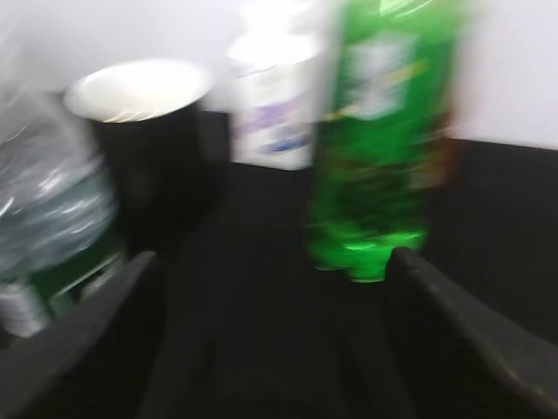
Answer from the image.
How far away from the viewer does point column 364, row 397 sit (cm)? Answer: Somewhere near 22.2 centimeters.
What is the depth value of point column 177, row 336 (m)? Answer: It's about 0.255 meters away.
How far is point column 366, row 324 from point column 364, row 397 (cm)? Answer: Roughly 4.4 centimeters.
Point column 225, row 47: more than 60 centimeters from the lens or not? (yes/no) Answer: no
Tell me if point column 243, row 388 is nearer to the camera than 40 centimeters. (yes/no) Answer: yes
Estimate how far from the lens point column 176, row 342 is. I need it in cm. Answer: That's 25.2 centimeters.
